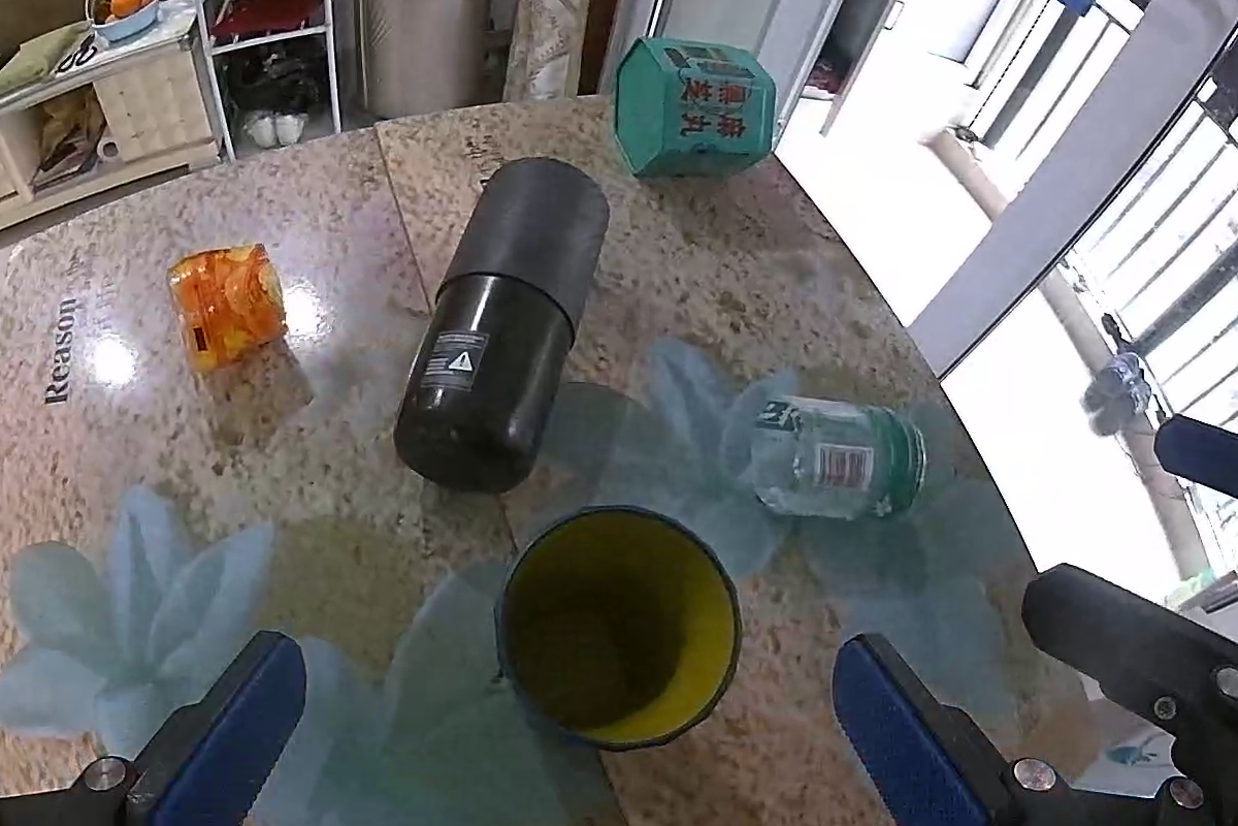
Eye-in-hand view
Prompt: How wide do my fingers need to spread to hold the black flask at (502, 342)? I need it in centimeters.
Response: roughly 7.0 cm

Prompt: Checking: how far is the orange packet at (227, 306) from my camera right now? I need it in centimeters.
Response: roughly 28.1 cm

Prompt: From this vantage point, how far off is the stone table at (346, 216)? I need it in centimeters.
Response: roughly 38.7 cm

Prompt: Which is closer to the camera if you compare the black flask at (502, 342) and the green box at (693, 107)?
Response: the black flask

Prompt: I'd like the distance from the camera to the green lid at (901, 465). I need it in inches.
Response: roughly 11.7 in

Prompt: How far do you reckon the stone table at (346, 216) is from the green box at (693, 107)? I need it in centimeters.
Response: roughly 24.7 cm

